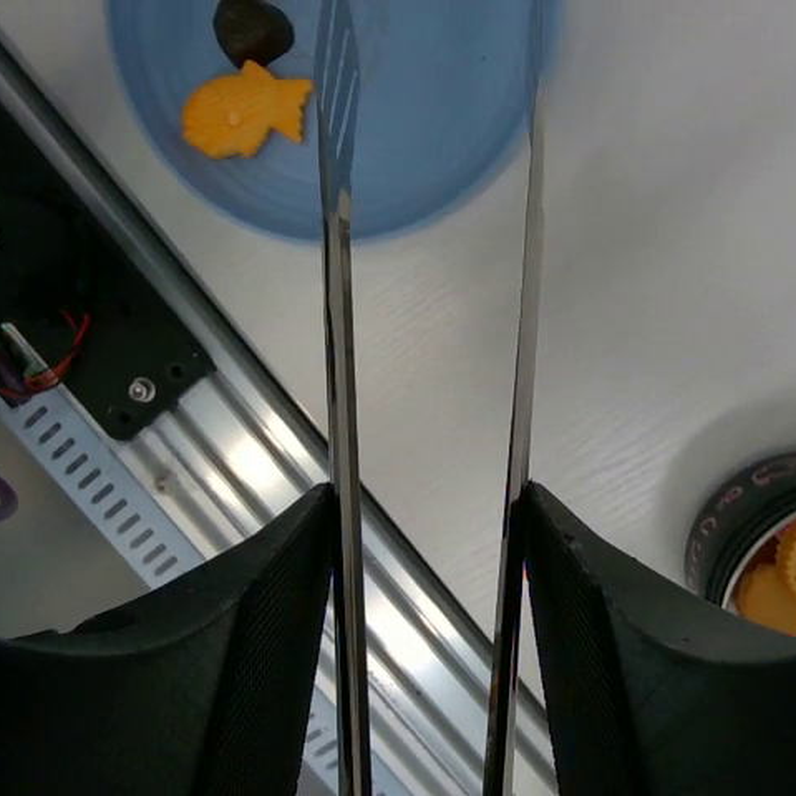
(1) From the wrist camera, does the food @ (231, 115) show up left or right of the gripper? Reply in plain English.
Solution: Hmm, left.
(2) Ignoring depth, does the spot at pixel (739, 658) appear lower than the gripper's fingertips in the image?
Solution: Yes.
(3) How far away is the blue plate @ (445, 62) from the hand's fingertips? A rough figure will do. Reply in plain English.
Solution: roughly 23 cm
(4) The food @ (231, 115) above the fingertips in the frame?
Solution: Yes.
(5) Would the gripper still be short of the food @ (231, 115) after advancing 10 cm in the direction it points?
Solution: yes
